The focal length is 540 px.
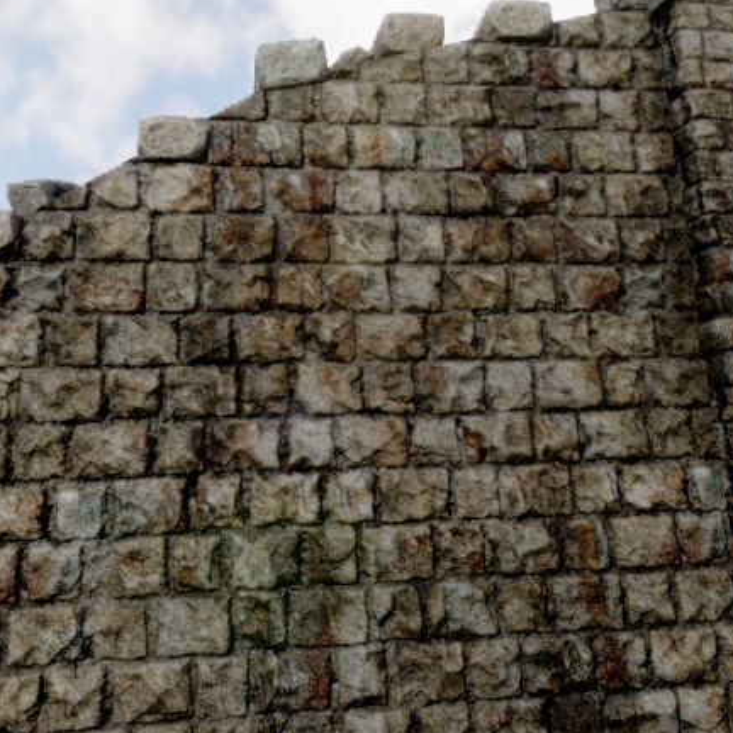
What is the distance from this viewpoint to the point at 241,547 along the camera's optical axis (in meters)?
4.67

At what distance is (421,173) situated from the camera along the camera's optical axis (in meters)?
5.31

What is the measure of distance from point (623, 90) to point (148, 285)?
17.3 feet

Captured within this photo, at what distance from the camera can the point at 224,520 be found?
466 cm

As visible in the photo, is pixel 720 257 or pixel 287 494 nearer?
pixel 287 494

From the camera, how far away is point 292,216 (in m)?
5.04

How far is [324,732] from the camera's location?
181 inches

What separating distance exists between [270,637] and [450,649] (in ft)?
5.00

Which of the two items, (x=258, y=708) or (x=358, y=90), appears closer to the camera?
(x=258, y=708)

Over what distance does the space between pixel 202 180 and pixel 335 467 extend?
115 inches

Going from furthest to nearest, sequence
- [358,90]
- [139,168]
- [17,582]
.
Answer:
[358,90]
[139,168]
[17,582]

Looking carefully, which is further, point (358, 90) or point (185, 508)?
point (358, 90)

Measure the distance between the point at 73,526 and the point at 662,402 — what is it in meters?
5.43

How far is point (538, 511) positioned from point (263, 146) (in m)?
4.26

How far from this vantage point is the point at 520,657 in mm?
4957

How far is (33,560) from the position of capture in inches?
170

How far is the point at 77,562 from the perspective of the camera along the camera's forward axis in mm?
4390

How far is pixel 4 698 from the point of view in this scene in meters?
4.20

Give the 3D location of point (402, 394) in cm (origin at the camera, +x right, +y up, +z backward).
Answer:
(31, -24, -506)

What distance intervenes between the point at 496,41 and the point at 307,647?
6.09 metres

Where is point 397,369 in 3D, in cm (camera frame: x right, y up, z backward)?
(27, -1, -507)

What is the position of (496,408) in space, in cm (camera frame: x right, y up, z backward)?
(118, -36, -519)

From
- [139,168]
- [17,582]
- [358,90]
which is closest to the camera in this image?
[17,582]
